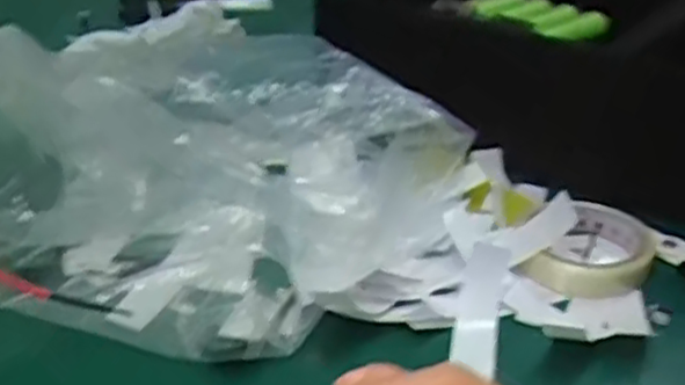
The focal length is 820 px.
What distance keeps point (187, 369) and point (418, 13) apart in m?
0.45

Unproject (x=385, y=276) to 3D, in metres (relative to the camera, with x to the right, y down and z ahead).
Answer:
(0.028, 0.055, 0.534)

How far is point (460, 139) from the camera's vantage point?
0.61 metres

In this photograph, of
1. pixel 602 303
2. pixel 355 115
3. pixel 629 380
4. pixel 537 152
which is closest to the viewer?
pixel 629 380

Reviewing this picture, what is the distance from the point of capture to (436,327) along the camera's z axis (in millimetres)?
495

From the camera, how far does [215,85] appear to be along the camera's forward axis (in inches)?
21.45

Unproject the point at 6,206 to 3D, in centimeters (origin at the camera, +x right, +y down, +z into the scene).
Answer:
(-20.4, 0.9, 51.7)

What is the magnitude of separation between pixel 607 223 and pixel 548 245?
5.0 cm

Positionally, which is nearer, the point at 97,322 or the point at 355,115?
the point at 97,322

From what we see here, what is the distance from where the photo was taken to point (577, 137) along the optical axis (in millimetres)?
772

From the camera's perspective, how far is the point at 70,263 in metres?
0.55

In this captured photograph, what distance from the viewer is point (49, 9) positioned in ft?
3.81

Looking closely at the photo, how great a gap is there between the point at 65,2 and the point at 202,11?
31.9 centimetres

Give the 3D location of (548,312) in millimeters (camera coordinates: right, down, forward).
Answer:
(134, 78, 521)

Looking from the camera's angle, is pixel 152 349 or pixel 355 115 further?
pixel 355 115

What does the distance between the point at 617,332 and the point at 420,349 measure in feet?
0.41

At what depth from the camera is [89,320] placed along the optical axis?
0.49 m

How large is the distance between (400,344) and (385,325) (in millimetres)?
17

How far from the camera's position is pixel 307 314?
499 millimetres

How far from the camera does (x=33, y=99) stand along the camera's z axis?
0.51 meters

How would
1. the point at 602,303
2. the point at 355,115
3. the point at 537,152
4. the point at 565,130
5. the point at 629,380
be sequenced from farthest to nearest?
the point at 537,152 > the point at 565,130 > the point at 355,115 > the point at 602,303 > the point at 629,380

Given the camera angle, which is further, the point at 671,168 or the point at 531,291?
the point at 671,168

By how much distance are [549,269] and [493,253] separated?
46 millimetres
